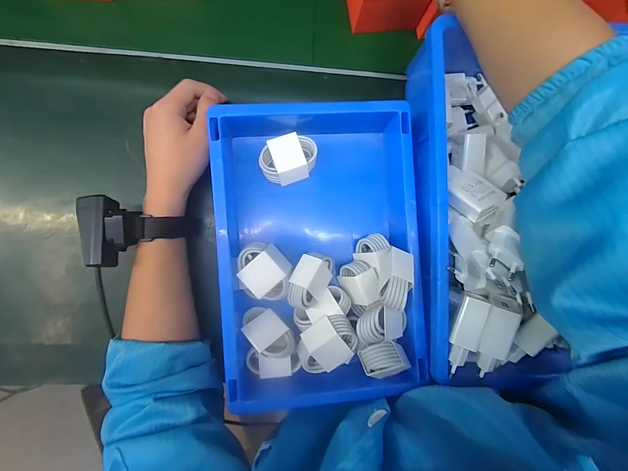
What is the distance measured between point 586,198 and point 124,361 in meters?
0.389

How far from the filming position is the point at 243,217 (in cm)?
33.7

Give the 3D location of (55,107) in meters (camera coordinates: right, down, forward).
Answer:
(-0.302, -0.149, 0.334)

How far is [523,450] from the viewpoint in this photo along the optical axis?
0.179 meters

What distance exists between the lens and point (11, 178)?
1.078 ft

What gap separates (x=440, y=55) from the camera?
27.5 cm

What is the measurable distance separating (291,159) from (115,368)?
0.891 ft

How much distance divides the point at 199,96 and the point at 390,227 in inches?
10.37

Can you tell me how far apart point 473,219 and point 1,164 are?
520 mm

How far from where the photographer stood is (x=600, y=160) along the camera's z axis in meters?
0.180

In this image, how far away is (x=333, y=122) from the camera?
335 millimetres

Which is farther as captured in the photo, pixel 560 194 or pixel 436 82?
pixel 436 82

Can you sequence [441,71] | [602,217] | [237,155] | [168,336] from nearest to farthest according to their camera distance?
[602,217]
[441,71]
[168,336]
[237,155]

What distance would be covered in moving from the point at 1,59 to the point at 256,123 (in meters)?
0.297

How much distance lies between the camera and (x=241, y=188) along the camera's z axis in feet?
1.102

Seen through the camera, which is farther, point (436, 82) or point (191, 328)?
point (191, 328)

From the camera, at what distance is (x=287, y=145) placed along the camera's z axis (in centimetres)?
32.4

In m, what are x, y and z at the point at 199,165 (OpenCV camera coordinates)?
(-0.126, -0.077, 0.313)

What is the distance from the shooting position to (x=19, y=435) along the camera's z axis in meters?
1.071

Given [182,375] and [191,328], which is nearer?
[182,375]

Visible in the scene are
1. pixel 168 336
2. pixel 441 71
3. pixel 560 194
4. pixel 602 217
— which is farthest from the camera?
pixel 168 336

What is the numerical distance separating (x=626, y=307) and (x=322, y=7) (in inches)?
17.08

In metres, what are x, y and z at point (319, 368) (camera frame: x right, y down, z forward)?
(0.005, 0.140, 0.303)
